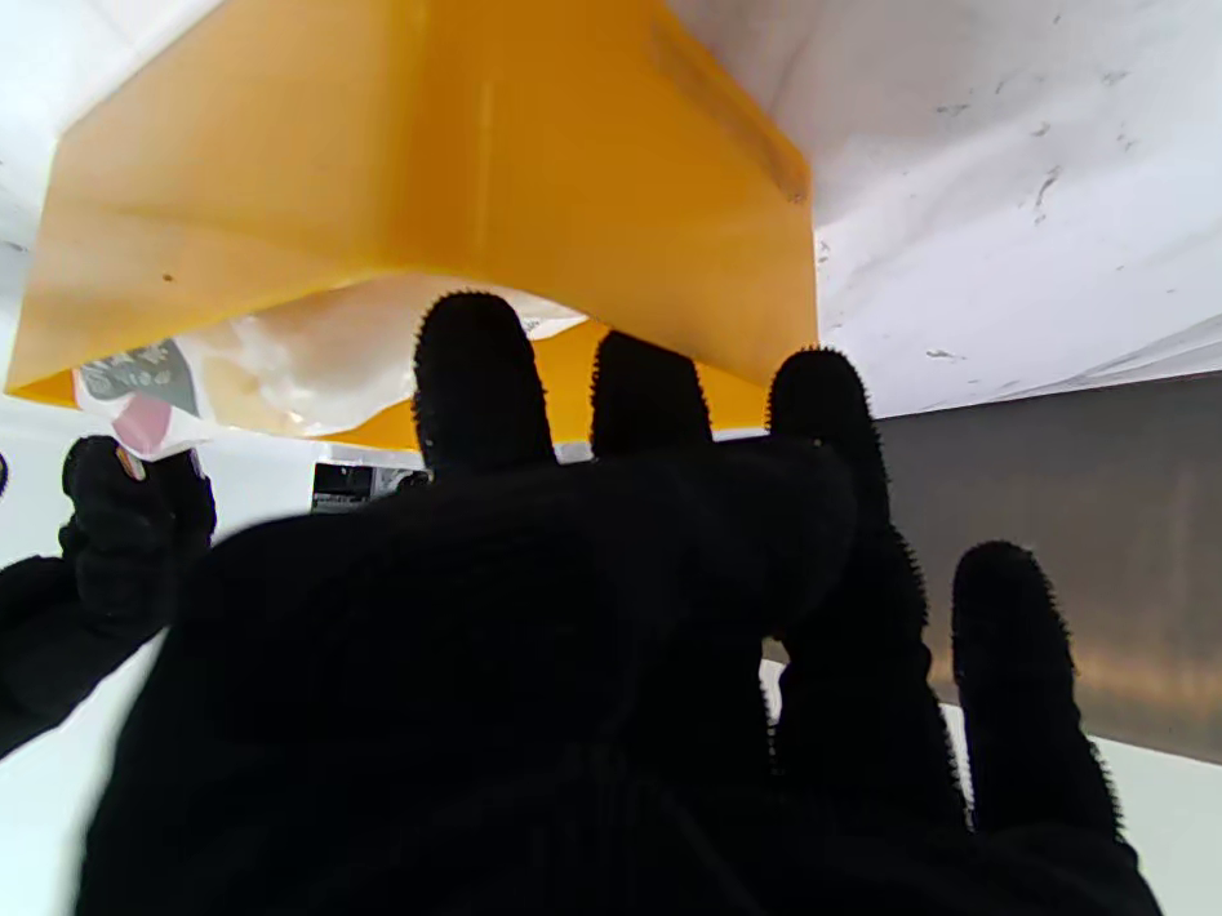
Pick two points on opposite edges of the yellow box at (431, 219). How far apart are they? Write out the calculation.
True span: about 17.7 cm
Edges: (43, 219), (809, 219)
Span in pixels = 809 - 43 = 766 px
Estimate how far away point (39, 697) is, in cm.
20.1
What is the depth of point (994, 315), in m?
0.271
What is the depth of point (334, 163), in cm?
9.2
